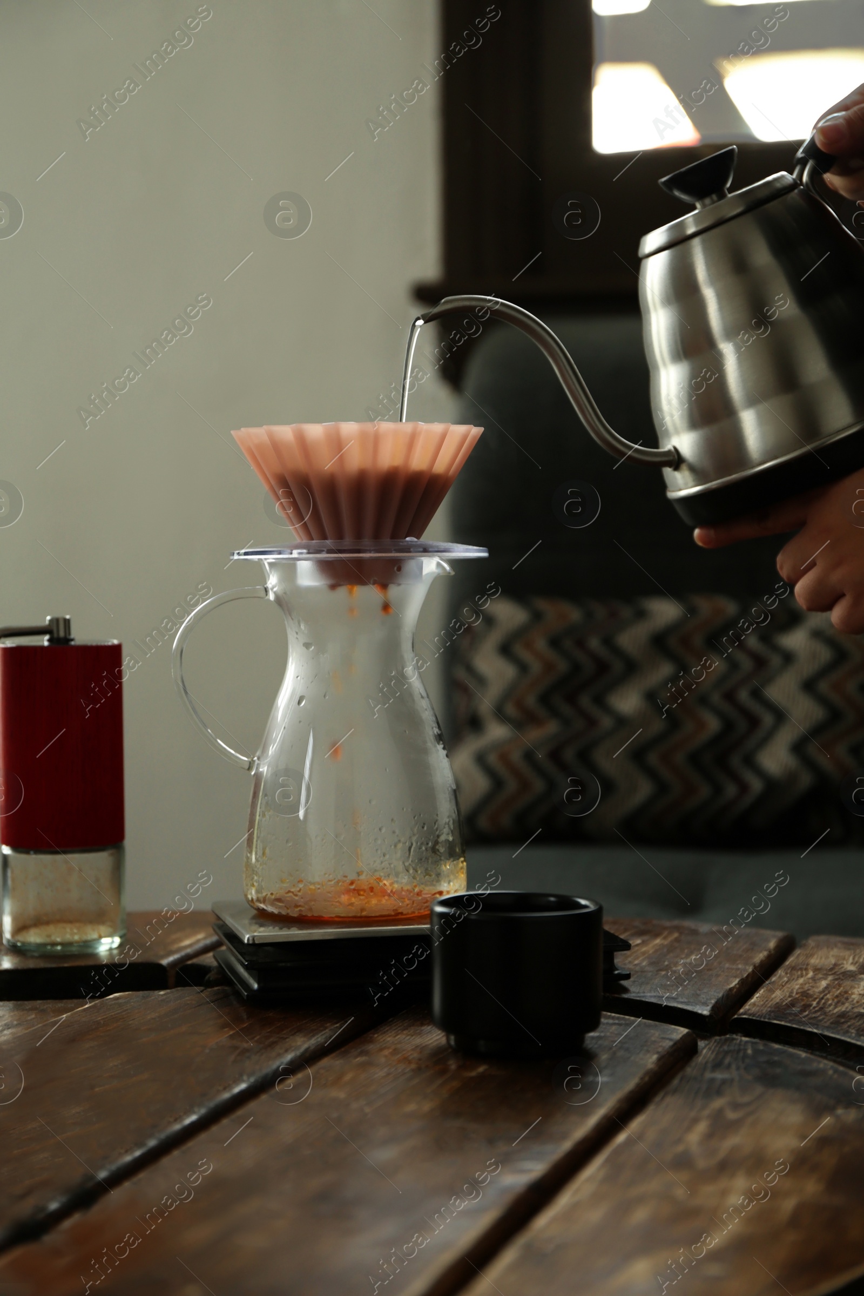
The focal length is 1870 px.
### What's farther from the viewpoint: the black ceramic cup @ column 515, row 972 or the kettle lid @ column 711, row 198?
The kettle lid is further away.

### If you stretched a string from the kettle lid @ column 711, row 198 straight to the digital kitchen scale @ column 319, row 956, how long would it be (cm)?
That's roughly 47.9cm.

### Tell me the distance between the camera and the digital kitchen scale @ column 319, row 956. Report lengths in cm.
92.6cm.

